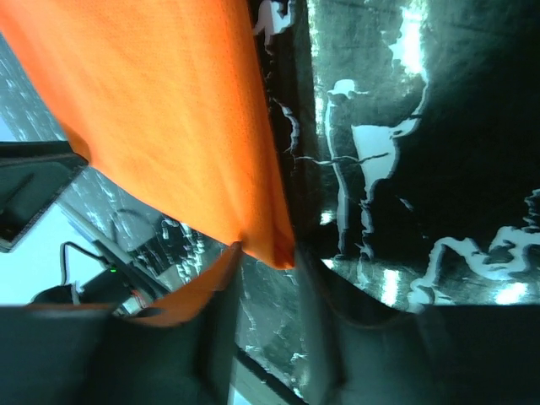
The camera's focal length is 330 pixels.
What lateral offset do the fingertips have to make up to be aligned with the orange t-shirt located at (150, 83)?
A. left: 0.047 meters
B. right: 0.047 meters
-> A.
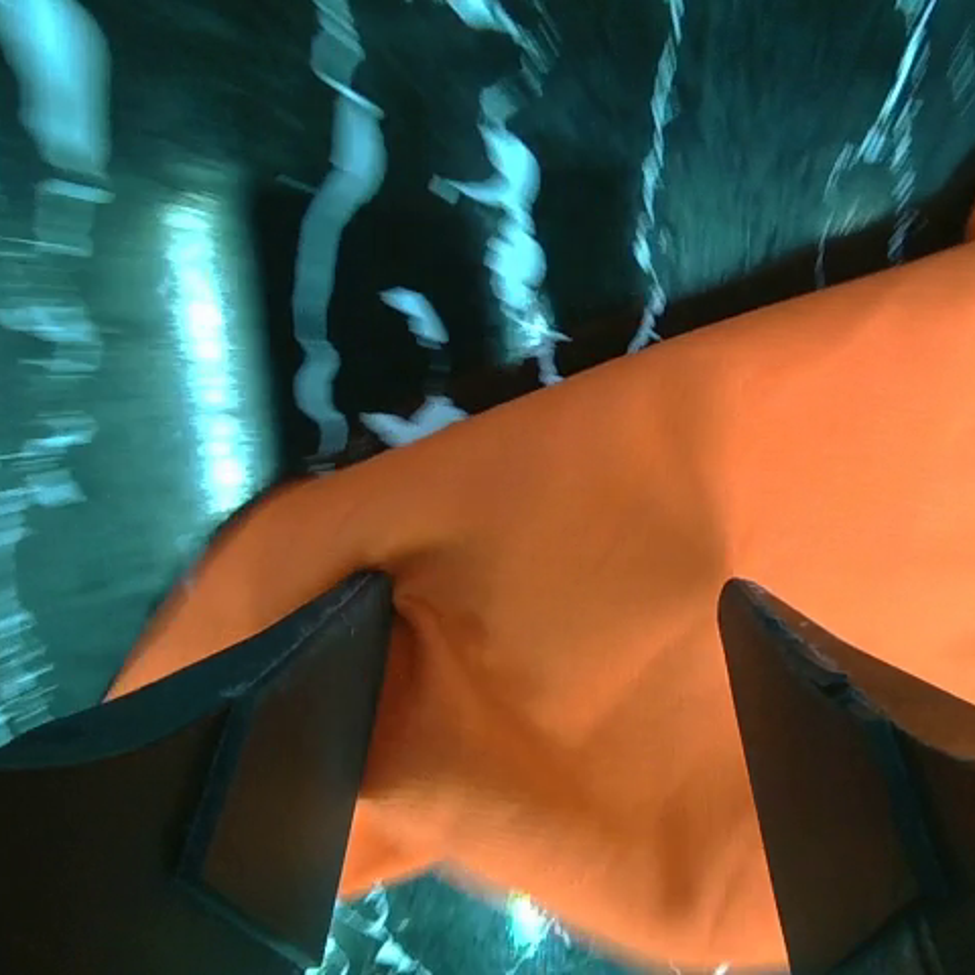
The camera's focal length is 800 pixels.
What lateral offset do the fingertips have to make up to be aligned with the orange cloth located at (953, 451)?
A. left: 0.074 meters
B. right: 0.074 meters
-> B.
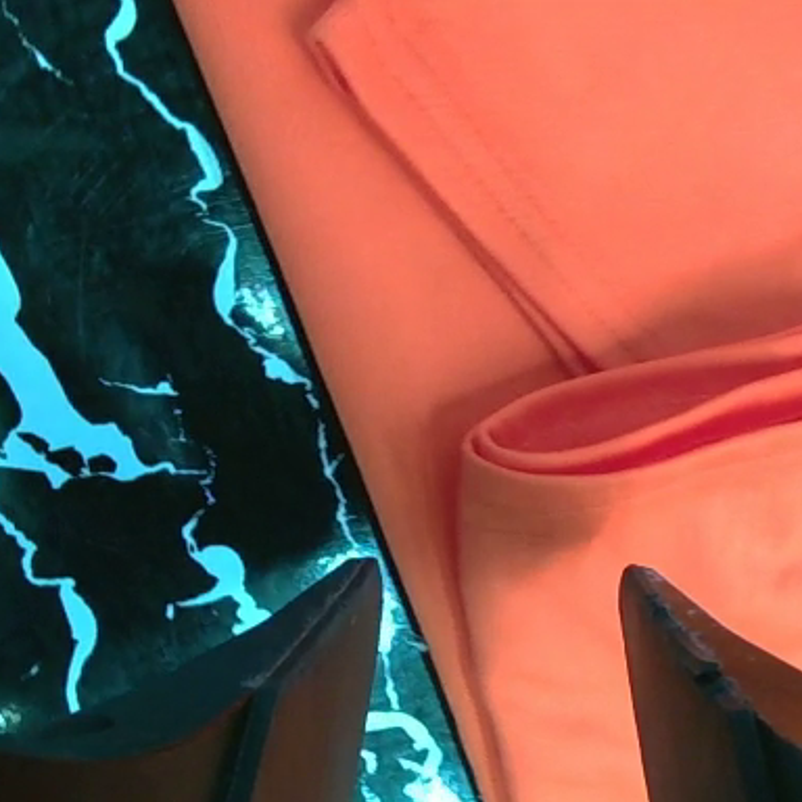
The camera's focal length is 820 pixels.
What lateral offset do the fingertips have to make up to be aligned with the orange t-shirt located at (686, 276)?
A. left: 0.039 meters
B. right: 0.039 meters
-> B.
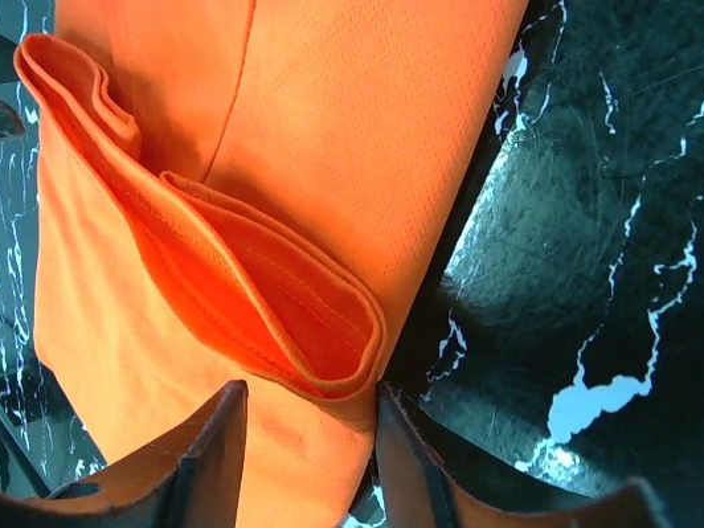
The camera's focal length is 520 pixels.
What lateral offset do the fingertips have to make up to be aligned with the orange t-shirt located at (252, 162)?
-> left: 0.018 meters
